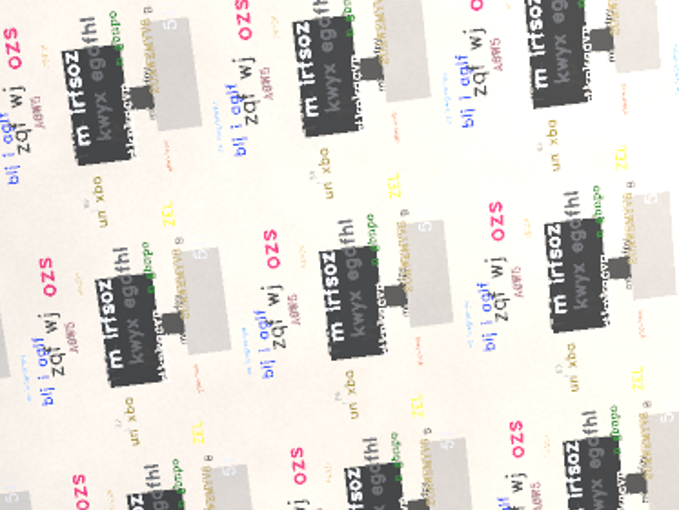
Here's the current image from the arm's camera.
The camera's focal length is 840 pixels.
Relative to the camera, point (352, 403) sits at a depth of 19.8 cm.
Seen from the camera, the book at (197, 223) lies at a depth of 18.9 cm.
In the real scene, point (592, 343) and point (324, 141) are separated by 7.8 cm, point to point.
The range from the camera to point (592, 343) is 20.2 cm.
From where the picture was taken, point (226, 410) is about 19.5 cm away.
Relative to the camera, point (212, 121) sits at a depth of 18.7 cm.
